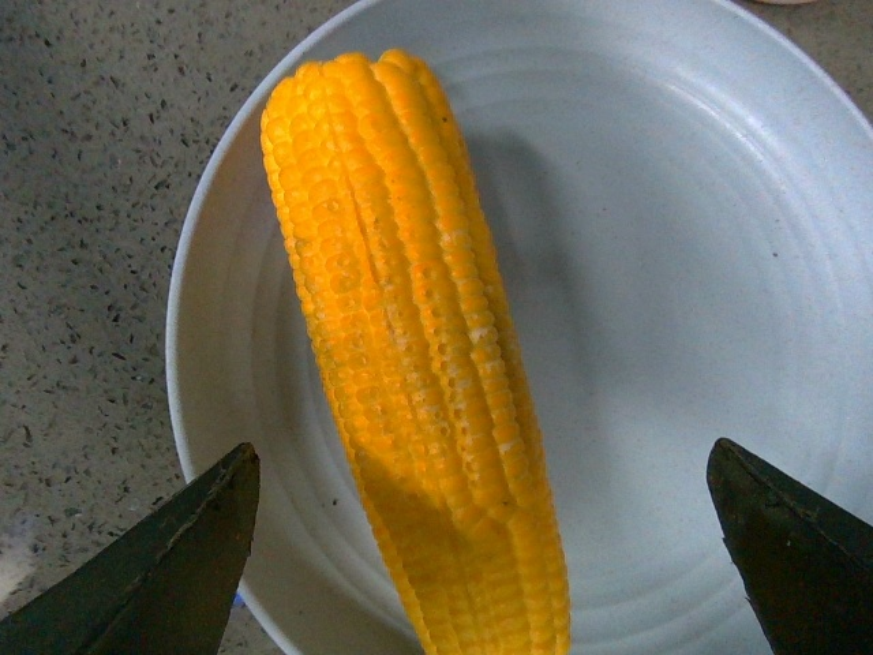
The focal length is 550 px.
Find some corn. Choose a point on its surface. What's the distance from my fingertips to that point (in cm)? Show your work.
Where the fingertips would meet: pixel (479, 456), depth ~ 10.0 cm
Corn: pixel (389, 246), depth ~ 11.9 cm
Ahead = object depth - fingertip depth = 11.9 - 10.0 = 1.9 cm
Right of the fingertips ~ -1.8 cm
Down from the fingertips ~ -4.2 cm
Distance = sqrt(ahead**2 + right**2 + down**2) = sqrt(1.9**2 + (-1.8)**2 + (-4.2)**2) = 4.9 cm
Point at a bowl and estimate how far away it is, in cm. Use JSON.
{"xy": [674, 167], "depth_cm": 18.6}
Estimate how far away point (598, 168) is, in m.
0.181
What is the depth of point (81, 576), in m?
0.067
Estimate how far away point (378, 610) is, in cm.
14.8
